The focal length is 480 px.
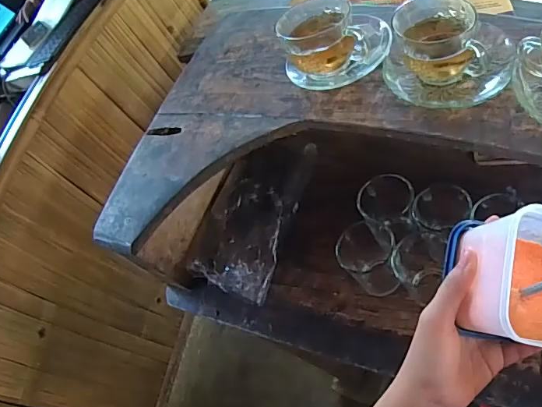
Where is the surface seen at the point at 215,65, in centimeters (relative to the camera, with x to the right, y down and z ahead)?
(-8.8, -18.9, 64.5)

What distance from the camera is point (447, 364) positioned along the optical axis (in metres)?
0.293

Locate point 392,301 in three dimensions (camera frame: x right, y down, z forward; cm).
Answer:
(13.5, 10.9, 51.1)

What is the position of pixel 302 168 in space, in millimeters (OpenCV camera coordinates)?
(40, -46, 638)

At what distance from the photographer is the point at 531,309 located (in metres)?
0.285

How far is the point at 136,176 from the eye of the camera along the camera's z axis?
0.600m

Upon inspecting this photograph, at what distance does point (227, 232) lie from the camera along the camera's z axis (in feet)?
1.996

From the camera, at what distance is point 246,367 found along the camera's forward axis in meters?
1.487

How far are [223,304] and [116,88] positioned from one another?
864mm

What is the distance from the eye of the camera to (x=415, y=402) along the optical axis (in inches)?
11.85

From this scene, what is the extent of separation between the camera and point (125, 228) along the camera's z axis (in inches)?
22.15

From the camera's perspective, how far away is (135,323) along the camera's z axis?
1.368 metres

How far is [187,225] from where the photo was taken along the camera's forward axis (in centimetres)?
62.1
